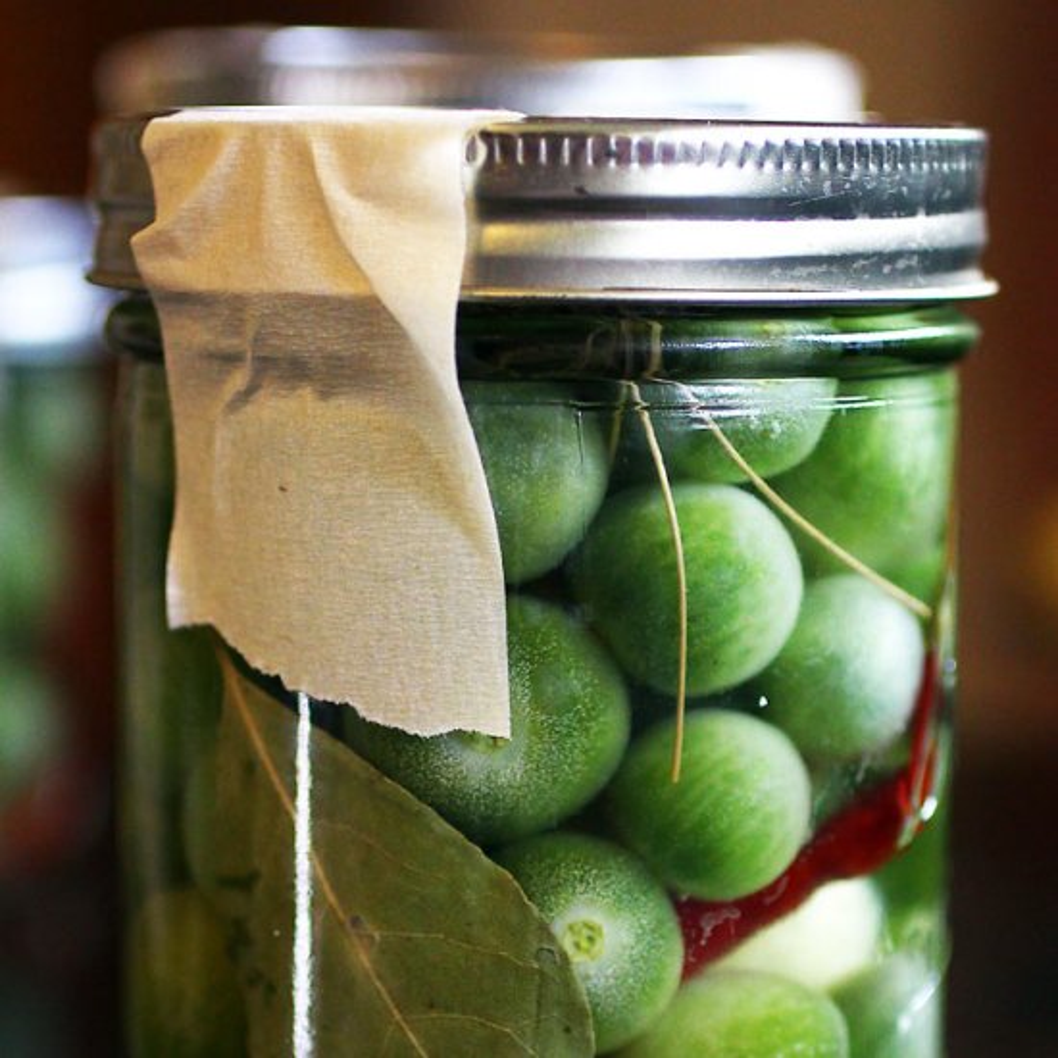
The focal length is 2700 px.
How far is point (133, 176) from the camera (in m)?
0.290
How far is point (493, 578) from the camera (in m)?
0.270
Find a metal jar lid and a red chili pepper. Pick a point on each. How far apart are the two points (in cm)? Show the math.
Metal jar lid: at (680, 210), depth ≈ 26.9 cm
Red chili pepper: at (826, 847), depth ≈ 28.6 cm
Gap across the image ≈ 6.7 cm
Depth gap = 28.6 − 26.9 = 1.7 cm
Distance = √(gap across the image² + depth gap²) = √(6.7² + 1.7²) = 6.9 cm
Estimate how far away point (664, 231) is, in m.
0.268
